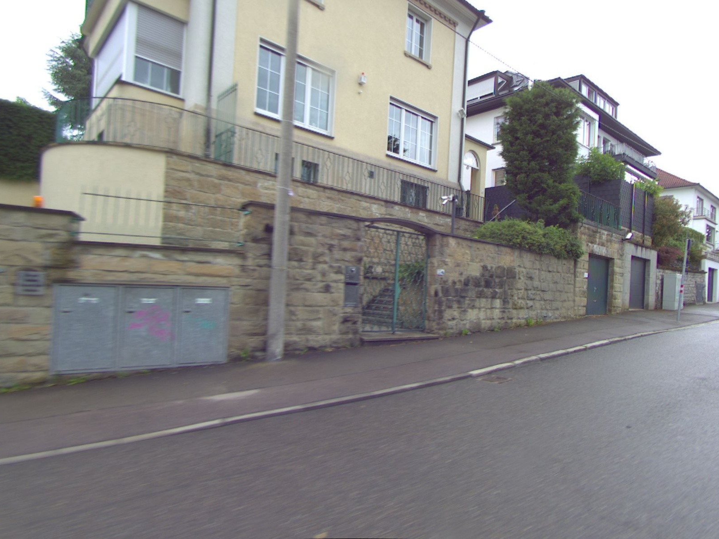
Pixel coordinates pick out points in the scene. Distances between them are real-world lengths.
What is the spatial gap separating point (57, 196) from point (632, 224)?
828 inches

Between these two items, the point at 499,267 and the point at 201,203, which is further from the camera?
the point at 499,267

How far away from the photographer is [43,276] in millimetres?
6046

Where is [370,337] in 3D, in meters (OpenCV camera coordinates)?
(0.23, 1.31, 8.86)

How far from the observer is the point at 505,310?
12301 millimetres

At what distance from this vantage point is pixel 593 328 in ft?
39.1

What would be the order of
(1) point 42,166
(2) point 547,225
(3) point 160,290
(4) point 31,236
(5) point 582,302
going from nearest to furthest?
1. (4) point 31,236
2. (3) point 160,290
3. (1) point 42,166
4. (2) point 547,225
5. (5) point 582,302

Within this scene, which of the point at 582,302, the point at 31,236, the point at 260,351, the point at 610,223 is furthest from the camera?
the point at 610,223

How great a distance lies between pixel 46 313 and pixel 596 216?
17125 millimetres

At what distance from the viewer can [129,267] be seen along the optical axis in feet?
21.7

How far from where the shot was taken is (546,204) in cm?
1450

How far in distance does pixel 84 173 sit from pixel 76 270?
3.86 metres

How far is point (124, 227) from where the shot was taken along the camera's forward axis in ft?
30.2

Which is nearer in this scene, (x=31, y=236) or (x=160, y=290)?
(x=31, y=236)

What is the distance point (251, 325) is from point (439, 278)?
4704 millimetres

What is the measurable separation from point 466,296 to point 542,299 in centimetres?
405

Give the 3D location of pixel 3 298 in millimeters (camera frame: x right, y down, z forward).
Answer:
(-4733, 372, 5854)

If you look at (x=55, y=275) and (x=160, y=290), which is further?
(x=160, y=290)

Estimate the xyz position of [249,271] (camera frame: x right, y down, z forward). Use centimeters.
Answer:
(-190, 4, 762)

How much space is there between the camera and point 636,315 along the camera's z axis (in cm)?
1579

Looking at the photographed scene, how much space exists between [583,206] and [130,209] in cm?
1441

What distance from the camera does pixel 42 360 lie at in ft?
19.9

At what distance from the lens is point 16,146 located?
10.1m
